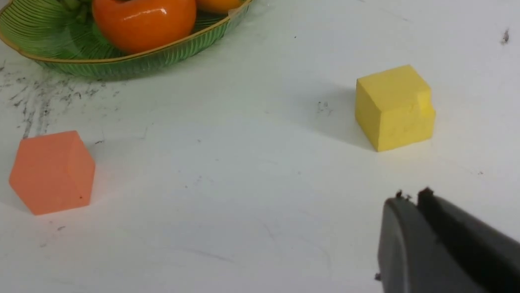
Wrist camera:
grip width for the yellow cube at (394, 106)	4.9 centimetres
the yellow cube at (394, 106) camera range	25.6 centimetres
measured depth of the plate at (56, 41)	41.4 centimetres
